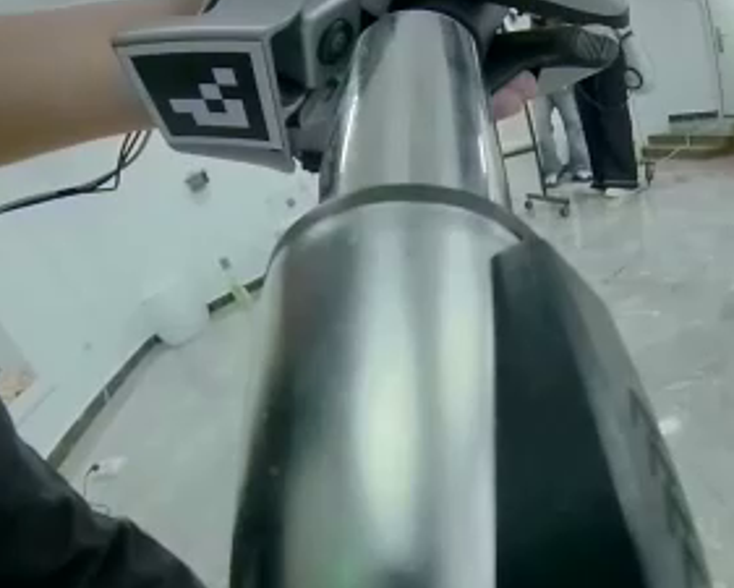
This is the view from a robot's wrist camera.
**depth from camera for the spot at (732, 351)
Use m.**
Close to 0.742 metres.

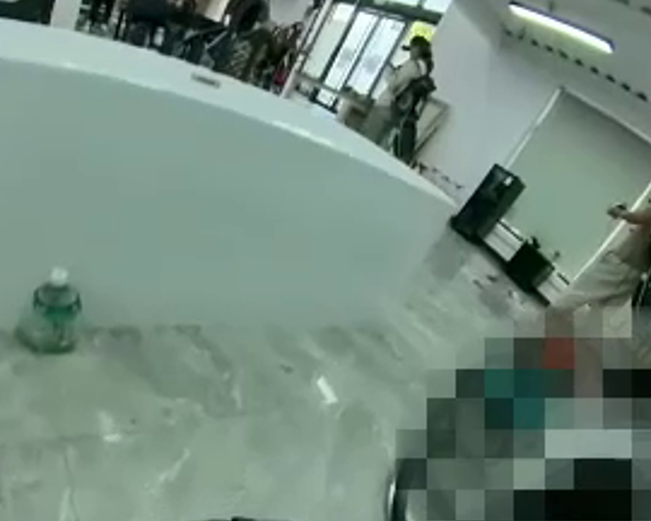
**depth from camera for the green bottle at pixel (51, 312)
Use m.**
Close to 0.591 metres.

